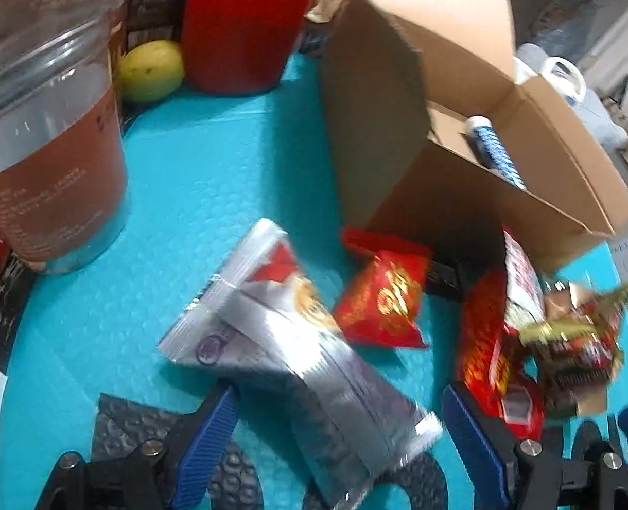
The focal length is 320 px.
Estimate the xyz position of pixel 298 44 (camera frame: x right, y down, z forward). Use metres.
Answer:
(-0.022, -0.249, 0.310)

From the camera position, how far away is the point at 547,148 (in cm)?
26.1

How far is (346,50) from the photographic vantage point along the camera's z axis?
21.0cm

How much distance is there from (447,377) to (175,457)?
0.489 feet

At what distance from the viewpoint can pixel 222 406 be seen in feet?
0.30

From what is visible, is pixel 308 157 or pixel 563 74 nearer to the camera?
pixel 308 157

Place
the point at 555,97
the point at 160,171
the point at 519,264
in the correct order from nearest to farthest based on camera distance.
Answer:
the point at 519,264 < the point at 160,171 < the point at 555,97

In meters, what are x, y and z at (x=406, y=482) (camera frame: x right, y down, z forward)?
(0.044, 0.110, 0.120)

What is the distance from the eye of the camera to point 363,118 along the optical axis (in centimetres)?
17.5

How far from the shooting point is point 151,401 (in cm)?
11.2

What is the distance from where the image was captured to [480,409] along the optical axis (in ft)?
0.26

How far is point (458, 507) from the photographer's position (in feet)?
0.38

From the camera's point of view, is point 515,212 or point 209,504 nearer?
point 209,504

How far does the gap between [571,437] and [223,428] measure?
0.27m

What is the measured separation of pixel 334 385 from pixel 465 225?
4.66 inches

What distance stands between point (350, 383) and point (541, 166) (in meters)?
0.32

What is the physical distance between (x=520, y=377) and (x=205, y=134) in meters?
0.26

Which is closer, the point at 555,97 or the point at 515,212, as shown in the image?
the point at 515,212

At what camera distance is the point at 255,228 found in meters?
0.13

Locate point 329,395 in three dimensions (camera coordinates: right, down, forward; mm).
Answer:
(5, 48, 100)

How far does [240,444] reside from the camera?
11.4 centimetres

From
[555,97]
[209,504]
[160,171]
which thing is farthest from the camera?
[555,97]

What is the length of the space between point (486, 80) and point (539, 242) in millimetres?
245
